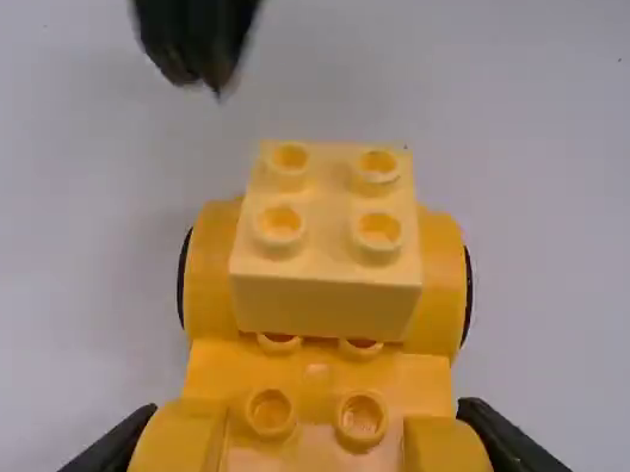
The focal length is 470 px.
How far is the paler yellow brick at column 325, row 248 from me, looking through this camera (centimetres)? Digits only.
8
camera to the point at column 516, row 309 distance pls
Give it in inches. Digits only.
5
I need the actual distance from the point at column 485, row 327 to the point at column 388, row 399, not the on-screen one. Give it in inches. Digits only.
2
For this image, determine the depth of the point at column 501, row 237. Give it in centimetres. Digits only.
14
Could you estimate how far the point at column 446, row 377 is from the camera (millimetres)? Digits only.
87
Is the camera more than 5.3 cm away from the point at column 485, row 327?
Yes.
